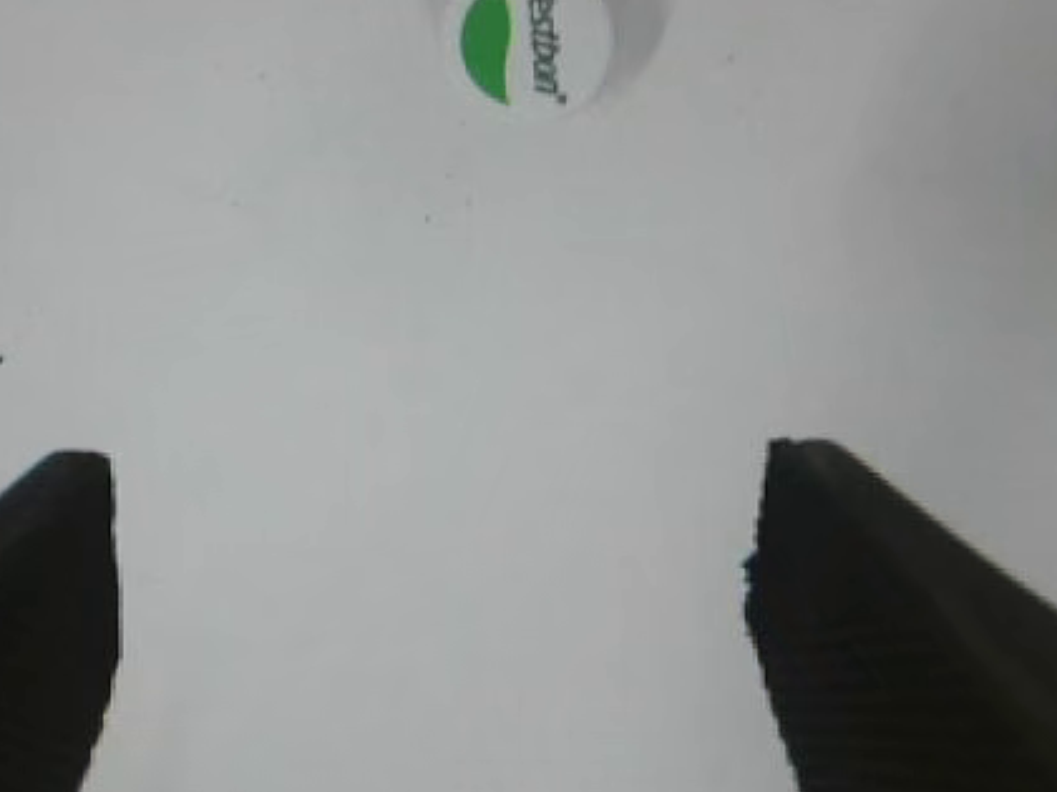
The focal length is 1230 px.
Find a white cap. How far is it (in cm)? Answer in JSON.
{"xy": [527, 23], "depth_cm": 20.6}
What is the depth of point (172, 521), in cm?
25.0
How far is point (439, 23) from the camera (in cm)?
21.9
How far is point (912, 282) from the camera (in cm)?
22.2
